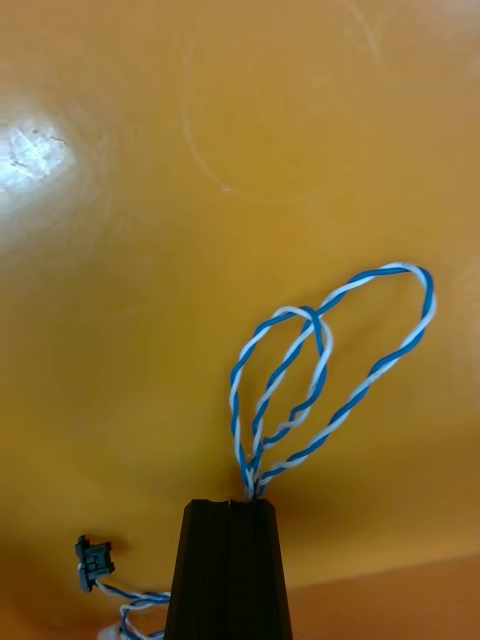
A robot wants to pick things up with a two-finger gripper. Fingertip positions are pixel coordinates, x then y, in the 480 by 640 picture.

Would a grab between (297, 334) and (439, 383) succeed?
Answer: Yes

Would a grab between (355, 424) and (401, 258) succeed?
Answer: No

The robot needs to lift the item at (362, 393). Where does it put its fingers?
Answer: [[312, 324], [431, 378]]

